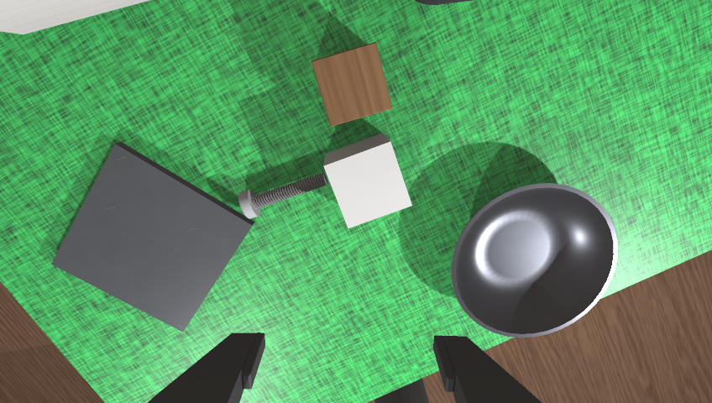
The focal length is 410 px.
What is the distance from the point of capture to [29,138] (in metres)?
0.265

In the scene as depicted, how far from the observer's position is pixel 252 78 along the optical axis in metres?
0.260

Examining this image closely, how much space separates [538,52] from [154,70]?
0.807 ft

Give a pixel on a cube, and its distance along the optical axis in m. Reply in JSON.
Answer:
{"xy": [366, 180], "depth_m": 0.240}

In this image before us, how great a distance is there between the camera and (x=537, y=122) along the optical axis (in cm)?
27.7

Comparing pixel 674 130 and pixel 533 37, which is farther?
pixel 674 130

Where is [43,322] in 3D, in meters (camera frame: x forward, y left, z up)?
(0.303, 0.233, -0.090)

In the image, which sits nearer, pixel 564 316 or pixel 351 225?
pixel 351 225

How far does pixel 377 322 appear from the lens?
0.316 m

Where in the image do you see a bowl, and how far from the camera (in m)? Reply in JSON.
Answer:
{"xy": [534, 260], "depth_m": 0.302}

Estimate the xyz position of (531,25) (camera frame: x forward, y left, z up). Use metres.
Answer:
(0.259, -0.112, 0.112)

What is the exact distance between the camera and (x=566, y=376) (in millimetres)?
1172

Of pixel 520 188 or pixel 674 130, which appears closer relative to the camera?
pixel 520 188

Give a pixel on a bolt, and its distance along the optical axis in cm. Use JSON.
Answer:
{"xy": [278, 194], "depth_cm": 26.8}

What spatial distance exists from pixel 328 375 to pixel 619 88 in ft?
0.980

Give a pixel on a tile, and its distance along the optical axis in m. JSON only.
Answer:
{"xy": [151, 238], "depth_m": 0.279}

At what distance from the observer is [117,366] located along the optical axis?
1.037 ft

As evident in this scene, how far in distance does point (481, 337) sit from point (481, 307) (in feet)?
0.143

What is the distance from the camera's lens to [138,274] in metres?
0.286

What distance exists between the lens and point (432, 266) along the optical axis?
0.998 ft

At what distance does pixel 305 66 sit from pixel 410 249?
0.483 feet
